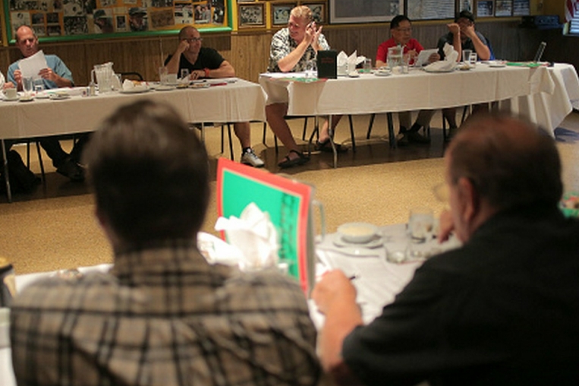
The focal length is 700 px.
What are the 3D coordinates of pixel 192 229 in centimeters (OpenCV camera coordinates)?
(-15, 6, 110)

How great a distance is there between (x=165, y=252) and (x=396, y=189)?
428 cm

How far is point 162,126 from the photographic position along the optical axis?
1.11m

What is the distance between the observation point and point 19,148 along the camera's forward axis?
7464mm

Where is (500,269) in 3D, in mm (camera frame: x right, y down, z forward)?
(350, 127, 1170)

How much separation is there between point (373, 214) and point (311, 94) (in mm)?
1380

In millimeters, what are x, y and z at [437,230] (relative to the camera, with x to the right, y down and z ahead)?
(451, 115, 2143)

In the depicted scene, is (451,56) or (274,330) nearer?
(274,330)

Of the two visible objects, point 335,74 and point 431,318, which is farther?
point 335,74

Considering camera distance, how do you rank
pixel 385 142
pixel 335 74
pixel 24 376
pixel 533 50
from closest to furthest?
pixel 24 376, pixel 335 74, pixel 385 142, pixel 533 50

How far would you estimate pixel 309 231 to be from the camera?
1.69 metres

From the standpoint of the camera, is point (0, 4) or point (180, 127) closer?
point (180, 127)

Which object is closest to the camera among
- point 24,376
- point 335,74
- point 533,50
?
point 24,376

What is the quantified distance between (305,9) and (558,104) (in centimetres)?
245

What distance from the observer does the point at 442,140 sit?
277 inches

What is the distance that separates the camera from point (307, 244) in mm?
1697

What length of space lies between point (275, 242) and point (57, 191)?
167 inches

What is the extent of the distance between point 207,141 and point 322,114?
210 centimetres

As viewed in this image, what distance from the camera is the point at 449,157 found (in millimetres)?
1347

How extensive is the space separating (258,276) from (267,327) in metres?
0.11

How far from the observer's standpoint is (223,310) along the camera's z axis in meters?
1.06

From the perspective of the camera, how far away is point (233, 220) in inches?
71.2

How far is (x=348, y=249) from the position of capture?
2.09 m
